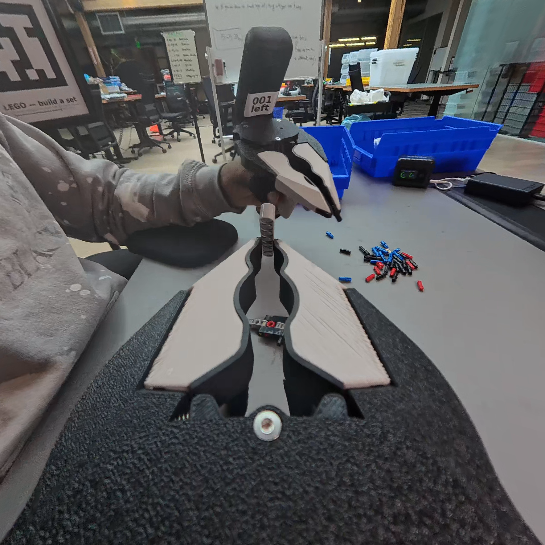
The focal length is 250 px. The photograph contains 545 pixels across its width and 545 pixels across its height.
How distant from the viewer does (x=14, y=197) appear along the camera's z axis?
0.258m

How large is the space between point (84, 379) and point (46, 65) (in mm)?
803

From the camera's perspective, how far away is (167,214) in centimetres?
38.6

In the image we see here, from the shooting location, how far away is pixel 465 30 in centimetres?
435.3

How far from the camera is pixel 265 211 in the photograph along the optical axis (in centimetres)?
11.9

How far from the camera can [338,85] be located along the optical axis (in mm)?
4283

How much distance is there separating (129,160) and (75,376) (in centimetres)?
452.9

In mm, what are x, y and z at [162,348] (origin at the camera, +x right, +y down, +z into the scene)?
(-32, 22, 73)

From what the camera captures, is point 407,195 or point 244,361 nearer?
point 244,361

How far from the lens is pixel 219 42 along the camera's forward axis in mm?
1903

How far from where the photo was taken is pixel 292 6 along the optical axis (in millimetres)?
1819

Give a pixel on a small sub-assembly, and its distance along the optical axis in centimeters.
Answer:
(269, 325), 25.4 centimeters

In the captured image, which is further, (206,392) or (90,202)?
(90,202)

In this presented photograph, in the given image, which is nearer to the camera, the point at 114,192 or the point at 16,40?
the point at 114,192

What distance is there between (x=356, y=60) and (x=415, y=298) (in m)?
5.615

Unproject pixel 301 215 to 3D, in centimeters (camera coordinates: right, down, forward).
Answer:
(5.5, -11.1, 47.7)

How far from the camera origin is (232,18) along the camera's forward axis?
1827 mm

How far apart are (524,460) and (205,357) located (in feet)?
0.762
